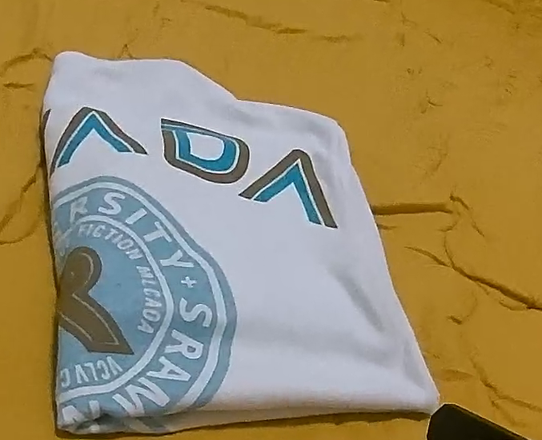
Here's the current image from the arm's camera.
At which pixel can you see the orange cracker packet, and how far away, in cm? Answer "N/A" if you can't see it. N/A
